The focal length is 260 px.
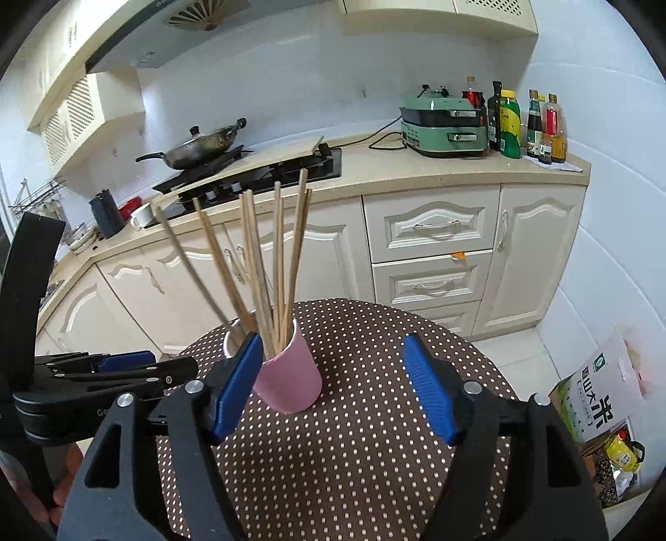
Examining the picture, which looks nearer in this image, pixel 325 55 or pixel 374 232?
pixel 374 232

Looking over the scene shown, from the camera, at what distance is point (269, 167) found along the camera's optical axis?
76.4 centimetres

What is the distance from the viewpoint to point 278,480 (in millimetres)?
198

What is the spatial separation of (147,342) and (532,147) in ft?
6.275

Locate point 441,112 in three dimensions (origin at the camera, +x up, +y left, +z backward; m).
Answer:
(0.447, -0.308, -0.572)

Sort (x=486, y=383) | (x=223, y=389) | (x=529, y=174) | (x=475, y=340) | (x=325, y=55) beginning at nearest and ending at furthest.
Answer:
(x=223, y=389) → (x=486, y=383) → (x=529, y=174) → (x=325, y=55) → (x=475, y=340)

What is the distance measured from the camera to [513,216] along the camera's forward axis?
1.995 feet

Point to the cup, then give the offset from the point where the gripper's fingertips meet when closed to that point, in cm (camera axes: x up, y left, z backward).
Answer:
[291, 379], offset (-6.9, 4.0, -10.3)

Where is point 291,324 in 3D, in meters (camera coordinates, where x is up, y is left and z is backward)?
(-0.051, 0.039, -0.244)

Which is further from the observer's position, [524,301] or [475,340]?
[475,340]

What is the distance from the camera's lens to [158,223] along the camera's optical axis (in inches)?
29.47

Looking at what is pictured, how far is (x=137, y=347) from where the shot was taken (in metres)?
0.990

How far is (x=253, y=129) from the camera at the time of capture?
0.993m

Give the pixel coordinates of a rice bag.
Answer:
[600, 391]

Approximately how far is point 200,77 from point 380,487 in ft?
4.701

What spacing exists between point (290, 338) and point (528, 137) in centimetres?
95.8

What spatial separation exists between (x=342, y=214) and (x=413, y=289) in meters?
0.345

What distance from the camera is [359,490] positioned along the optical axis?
18.0 centimetres

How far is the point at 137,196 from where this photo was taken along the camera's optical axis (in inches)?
45.66
